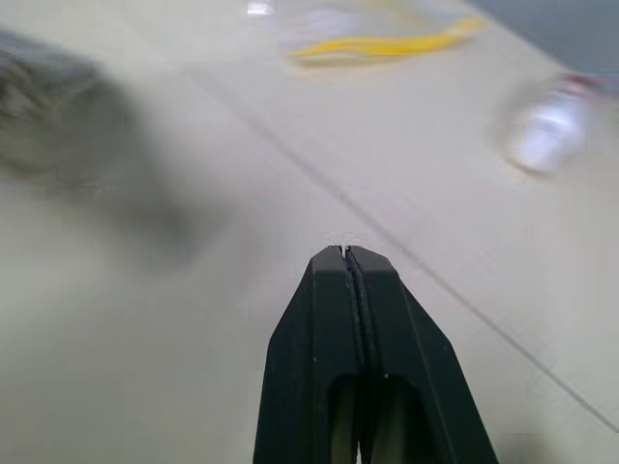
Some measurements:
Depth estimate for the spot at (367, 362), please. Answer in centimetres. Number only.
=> 6.0
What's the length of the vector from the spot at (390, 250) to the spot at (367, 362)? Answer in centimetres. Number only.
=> 14.2
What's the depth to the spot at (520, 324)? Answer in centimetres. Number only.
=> 19.4
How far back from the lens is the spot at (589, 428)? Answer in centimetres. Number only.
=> 17.0
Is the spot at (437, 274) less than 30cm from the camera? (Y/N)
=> Y
